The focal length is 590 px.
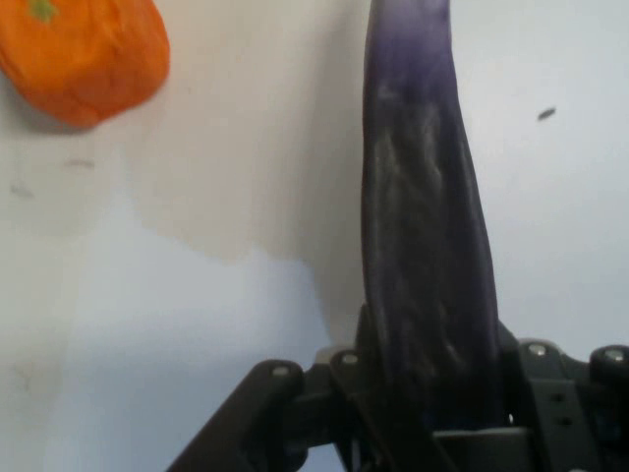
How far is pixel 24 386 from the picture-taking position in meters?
0.236

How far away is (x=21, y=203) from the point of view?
23.5 centimetres

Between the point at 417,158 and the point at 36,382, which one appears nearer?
the point at 417,158

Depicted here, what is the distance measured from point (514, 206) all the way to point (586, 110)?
0.051 m

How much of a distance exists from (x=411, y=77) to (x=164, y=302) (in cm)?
13.4

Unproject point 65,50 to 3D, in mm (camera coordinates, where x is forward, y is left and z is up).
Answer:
(192, 80, 59)

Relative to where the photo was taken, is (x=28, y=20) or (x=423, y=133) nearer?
(x=423, y=133)

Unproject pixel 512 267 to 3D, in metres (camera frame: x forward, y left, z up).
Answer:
(0.251, -0.083, -0.014)

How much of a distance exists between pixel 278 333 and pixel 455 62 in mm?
134

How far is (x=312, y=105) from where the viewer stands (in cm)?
24.3

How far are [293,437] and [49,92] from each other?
141 millimetres

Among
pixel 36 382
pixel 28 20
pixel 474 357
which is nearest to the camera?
pixel 474 357

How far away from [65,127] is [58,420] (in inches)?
4.55

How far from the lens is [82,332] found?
23.7 centimetres

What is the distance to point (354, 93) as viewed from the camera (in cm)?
24.5

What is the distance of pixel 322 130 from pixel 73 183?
10.1 centimetres

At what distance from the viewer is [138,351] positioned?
0.783ft

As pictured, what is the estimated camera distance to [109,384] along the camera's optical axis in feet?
0.780

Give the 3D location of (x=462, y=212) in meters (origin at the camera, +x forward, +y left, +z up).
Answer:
(0.158, -0.039, 0.006)

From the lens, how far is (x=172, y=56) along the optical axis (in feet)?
0.783

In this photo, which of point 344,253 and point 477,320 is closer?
point 477,320

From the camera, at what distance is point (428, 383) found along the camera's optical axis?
0.147m

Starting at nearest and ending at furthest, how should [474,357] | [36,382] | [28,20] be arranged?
[474,357], [28,20], [36,382]
